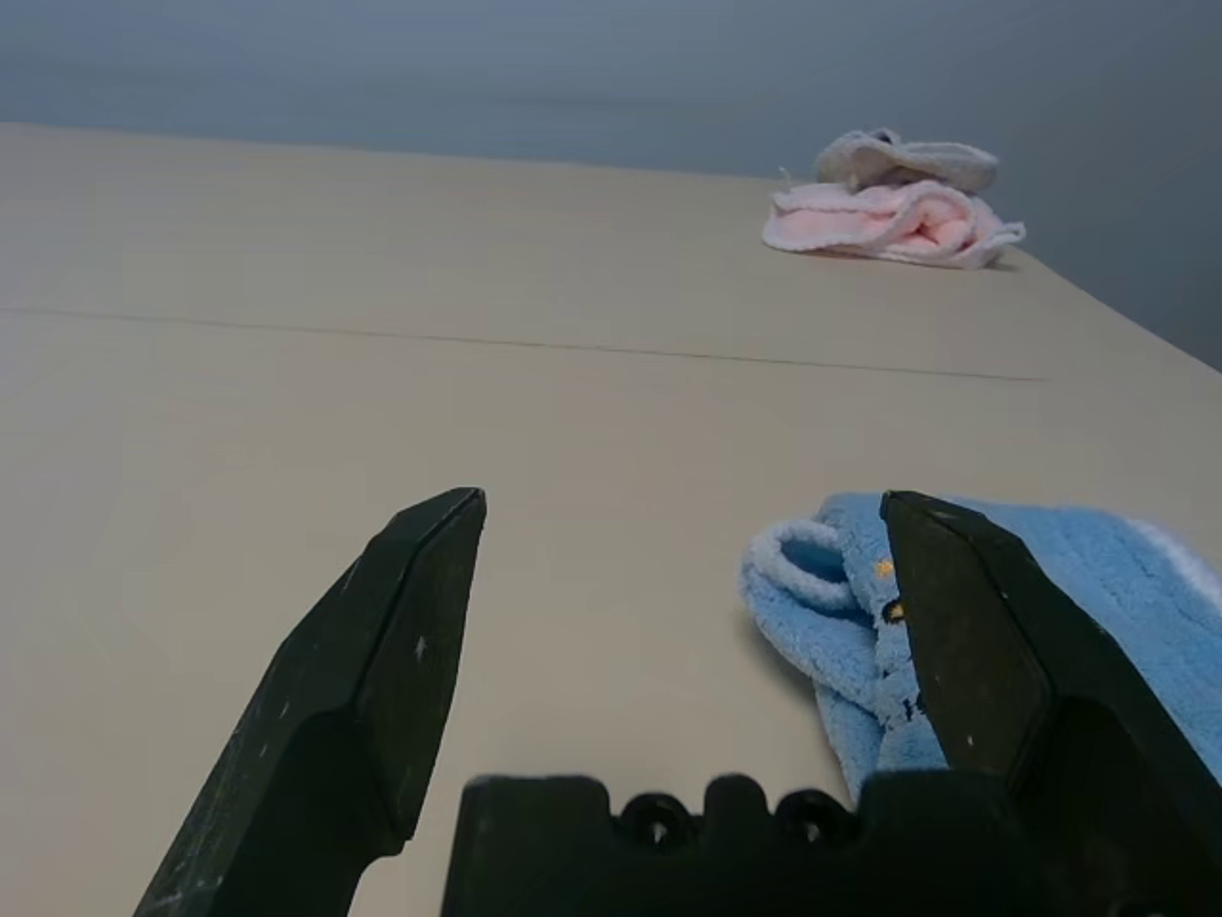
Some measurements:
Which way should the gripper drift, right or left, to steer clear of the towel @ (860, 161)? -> left
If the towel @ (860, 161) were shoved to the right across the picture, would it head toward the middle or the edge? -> the edge
